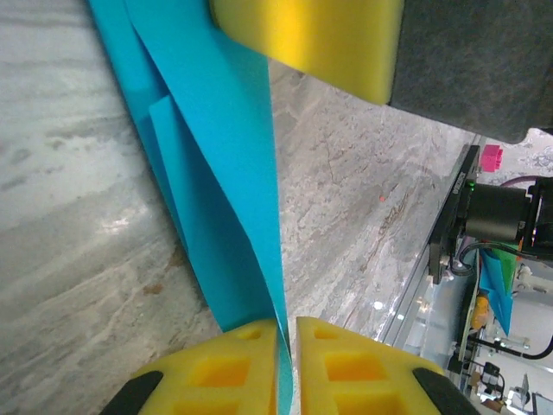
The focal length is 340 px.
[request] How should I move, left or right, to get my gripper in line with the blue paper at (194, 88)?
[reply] left
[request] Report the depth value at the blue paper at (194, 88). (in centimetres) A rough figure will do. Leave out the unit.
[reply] 7
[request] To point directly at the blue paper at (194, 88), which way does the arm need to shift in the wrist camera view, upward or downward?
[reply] up
